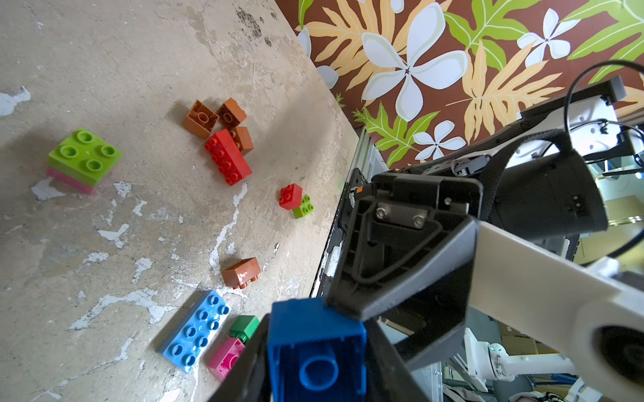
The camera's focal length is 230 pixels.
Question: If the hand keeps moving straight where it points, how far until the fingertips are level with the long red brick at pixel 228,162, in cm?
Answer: 21.8 centimeters

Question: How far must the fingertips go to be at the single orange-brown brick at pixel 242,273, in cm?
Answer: 19.2 centimeters

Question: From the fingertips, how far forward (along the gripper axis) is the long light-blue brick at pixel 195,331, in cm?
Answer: 7.8 centimeters

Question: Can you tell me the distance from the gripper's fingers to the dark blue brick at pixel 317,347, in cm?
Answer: 2.0 centimeters

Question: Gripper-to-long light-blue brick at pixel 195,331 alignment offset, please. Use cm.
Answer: 12.0 centimeters left, then 11.9 centimeters down

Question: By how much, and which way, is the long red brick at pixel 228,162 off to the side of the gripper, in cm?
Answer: 11.8 centimeters left

